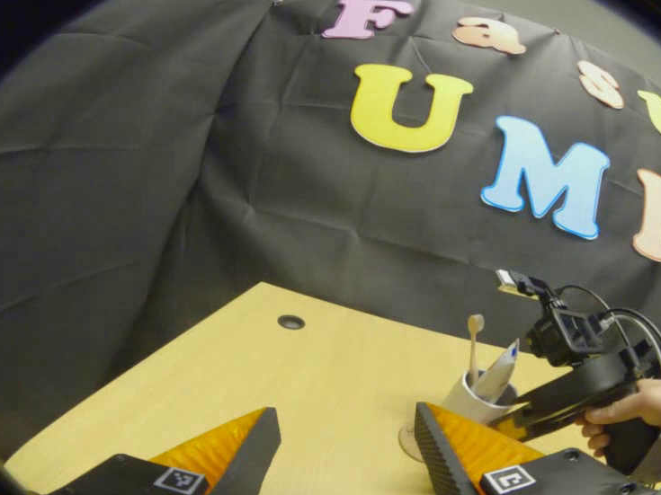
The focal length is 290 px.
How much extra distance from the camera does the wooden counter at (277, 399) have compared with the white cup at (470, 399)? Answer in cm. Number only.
9.7
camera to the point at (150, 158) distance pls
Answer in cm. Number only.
73.1
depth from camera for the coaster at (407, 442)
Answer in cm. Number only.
30.3
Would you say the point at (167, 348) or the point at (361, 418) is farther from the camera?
point at (167, 348)
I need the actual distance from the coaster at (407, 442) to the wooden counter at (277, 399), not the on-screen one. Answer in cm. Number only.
20.5
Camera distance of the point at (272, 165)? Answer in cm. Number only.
92.4
